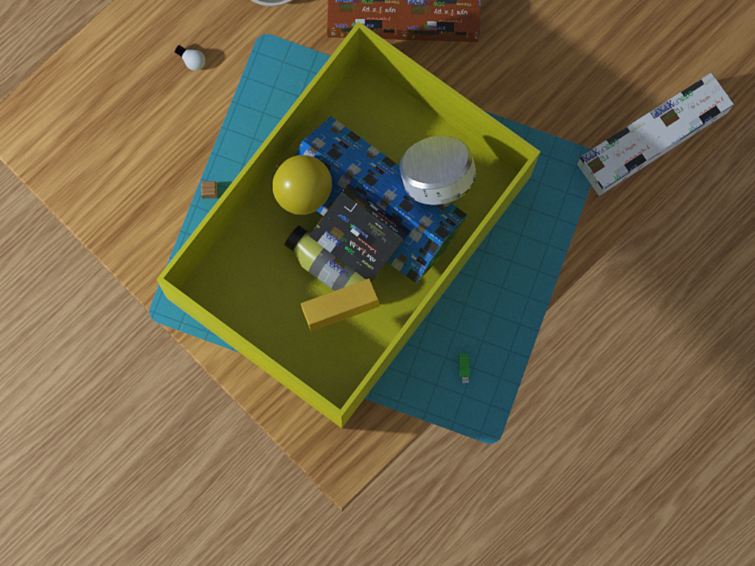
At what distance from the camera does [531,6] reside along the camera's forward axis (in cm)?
228.9

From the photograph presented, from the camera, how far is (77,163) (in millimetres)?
2244

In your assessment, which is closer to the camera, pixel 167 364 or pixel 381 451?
pixel 381 451

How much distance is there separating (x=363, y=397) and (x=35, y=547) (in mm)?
963

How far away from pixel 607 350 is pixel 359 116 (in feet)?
2.939

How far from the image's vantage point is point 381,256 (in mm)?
2127

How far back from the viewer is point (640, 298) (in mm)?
3015

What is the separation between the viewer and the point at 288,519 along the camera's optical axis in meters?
2.941

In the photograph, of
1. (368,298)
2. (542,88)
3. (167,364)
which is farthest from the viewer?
(167,364)

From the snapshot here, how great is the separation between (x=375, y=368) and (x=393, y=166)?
0.255m

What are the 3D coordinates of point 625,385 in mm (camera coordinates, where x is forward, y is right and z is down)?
(2988, 398, 165)

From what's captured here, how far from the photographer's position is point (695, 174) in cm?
305.6

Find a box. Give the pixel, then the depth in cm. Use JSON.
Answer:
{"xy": [359, 233], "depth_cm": 212.3}

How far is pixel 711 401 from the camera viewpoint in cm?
298.6

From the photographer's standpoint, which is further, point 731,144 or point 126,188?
point 731,144

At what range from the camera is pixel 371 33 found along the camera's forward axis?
7.066 feet

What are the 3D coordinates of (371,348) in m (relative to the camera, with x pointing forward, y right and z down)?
(2.203, -0.007, 0.078)

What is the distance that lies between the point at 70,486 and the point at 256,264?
2.863ft
